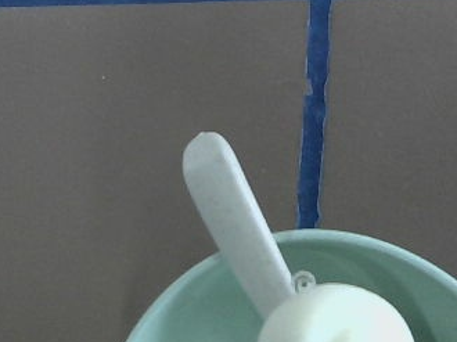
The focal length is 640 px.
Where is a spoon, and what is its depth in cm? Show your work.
Position in the image: (216, 182)
Edges: (212, 235), (261, 212)
Apparent size = sqrt((261 - 212)^2 + (235 - 212)^2) = 54 px
Physical size: about 1.7 cm
Depth = focal length * physical size / apparent size = 640 * 1.7 / 54 = 20.1 cm
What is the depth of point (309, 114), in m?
0.264
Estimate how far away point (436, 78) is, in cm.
25.4
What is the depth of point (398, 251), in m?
0.189
